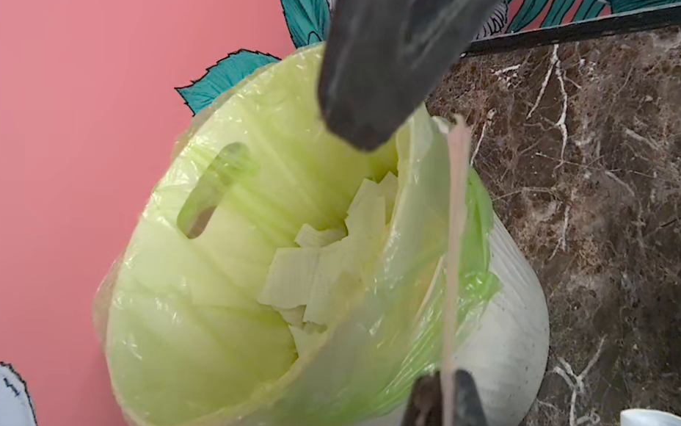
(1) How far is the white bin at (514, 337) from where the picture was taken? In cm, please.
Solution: roughly 40.5 cm
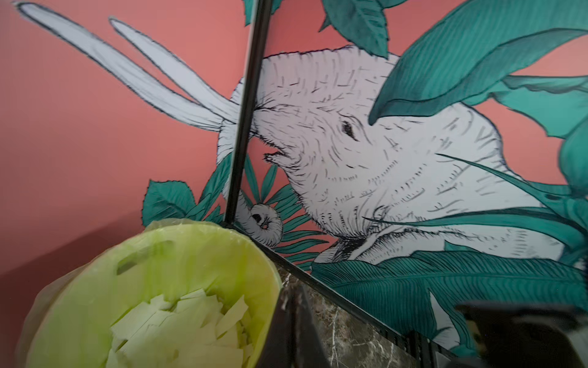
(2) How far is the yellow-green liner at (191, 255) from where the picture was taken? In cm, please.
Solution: roughly 38.4 cm
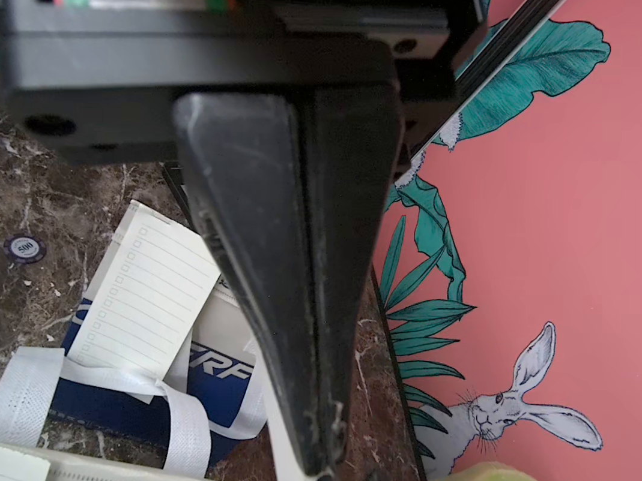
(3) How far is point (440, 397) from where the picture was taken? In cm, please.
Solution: roughly 69.3 cm
